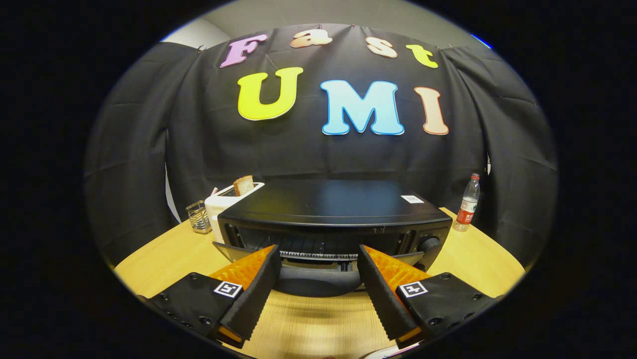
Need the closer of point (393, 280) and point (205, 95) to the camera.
point (393, 280)
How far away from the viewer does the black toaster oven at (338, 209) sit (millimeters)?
about 220mm
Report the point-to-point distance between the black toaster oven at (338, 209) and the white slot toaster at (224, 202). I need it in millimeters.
about 255mm
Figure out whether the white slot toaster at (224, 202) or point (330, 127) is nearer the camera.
the white slot toaster at (224, 202)
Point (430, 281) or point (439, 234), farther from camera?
point (439, 234)
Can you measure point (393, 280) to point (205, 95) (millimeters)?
about 1044mm
